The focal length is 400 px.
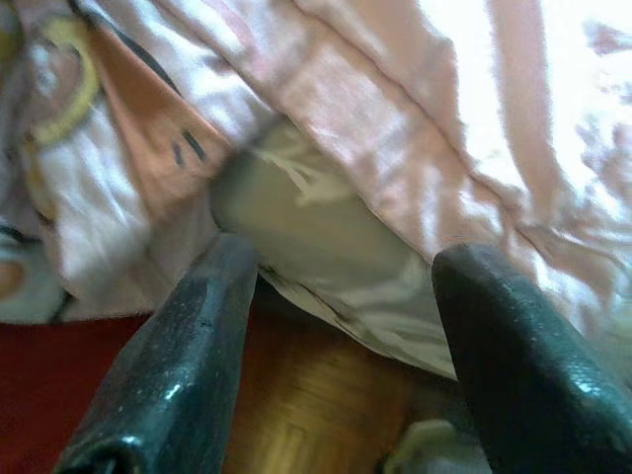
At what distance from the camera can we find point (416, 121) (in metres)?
0.21

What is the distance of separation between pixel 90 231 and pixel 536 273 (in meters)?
0.24

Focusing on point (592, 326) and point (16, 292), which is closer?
point (592, 326)

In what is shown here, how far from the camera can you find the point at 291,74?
0.23 m

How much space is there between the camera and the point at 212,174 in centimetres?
23.7

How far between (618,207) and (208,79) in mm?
220

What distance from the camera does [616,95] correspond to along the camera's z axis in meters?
0.20

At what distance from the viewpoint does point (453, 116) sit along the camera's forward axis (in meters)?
0.21

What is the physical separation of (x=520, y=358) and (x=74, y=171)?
0.23m

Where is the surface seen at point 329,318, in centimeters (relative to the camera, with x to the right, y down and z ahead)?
(1.2, 7.3, 35.5)

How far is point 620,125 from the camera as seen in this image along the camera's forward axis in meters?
0.20

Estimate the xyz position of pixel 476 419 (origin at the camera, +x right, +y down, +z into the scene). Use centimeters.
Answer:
(3.2, 3.7, 7.9)

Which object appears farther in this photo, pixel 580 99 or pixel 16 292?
pixel 16 292

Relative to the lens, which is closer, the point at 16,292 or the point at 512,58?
the point at 512,58

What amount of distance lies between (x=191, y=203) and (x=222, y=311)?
0.625 feet

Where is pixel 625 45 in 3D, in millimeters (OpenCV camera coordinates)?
(169, -104, 214)

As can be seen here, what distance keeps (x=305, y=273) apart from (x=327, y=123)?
4.29 inches

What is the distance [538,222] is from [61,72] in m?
0.26

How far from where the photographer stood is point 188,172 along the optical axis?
222 millimetres

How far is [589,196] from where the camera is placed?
193 millimetres

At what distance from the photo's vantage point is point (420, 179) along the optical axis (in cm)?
21.6
